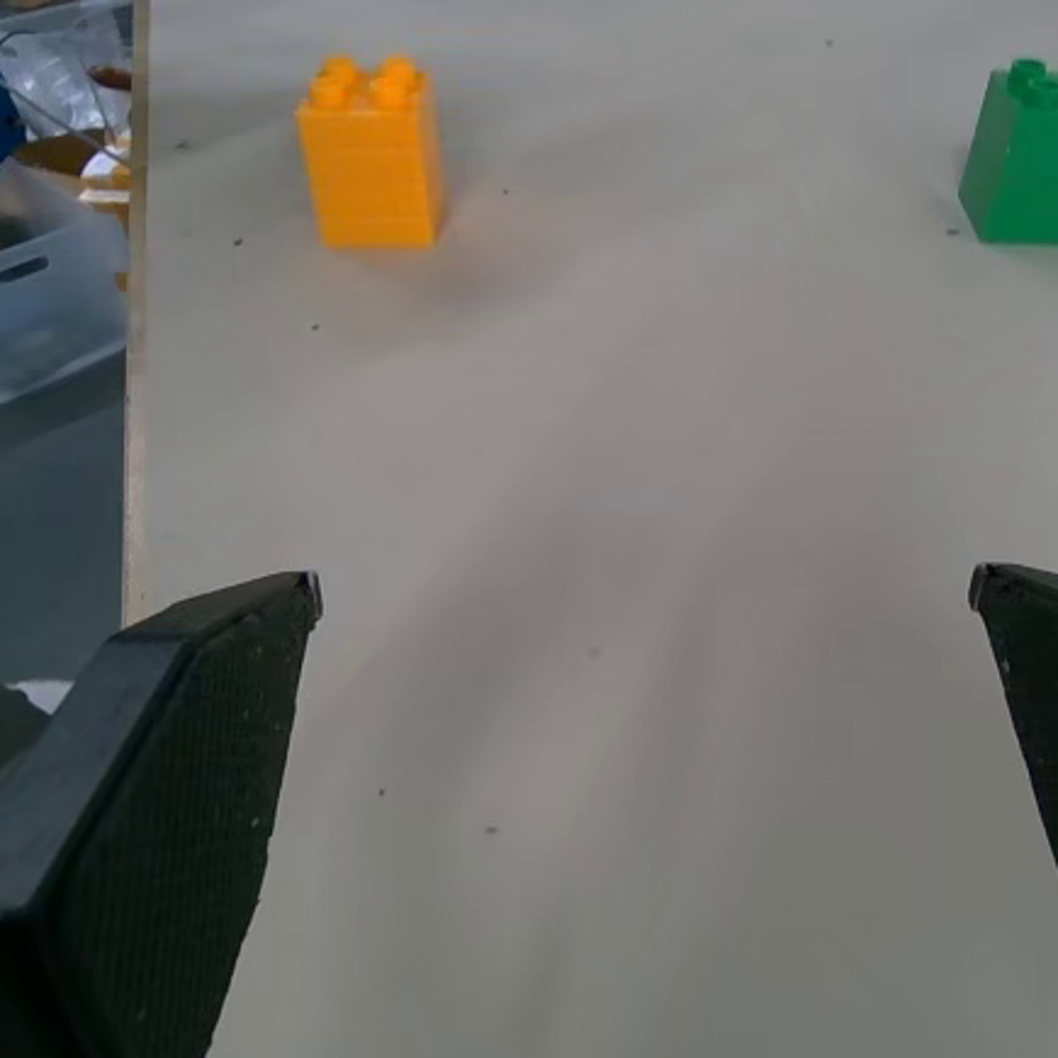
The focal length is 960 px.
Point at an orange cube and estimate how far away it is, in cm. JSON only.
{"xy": [373, 156], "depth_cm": 25.0}
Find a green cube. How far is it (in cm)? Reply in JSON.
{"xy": [1044, 152], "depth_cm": 25.5}
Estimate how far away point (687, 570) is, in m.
0.181
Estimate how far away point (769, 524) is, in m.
0.190
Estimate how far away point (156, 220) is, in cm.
27.8
